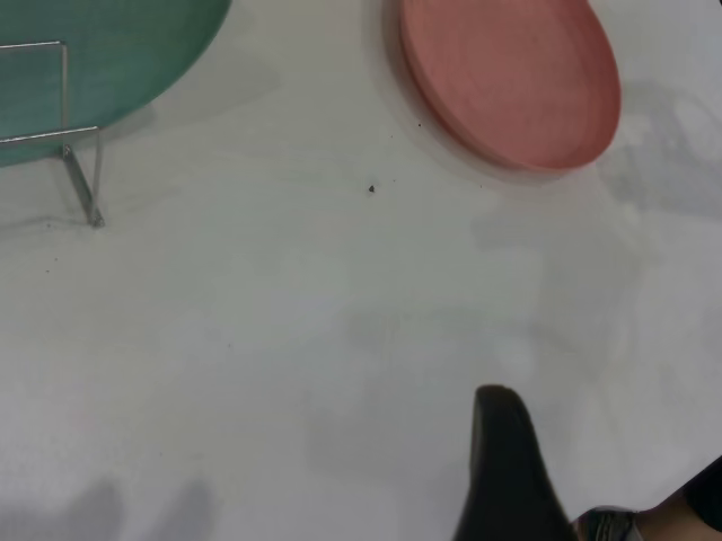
[request] Where along the depth axis is the pink plate near (512, 83), counting from the camera in millimeters? Just the number.
[reply] 512
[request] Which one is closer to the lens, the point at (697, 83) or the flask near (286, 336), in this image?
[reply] Not in frame
[request] Need depth of the point at (214, 89) from the camera. Answer in millimeters. Just the number.
[reply] 394
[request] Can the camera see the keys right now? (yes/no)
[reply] No
[request] Let me know the depth of the point at (223, 293). Answer in millimeters. Just the number.
[reply] 362
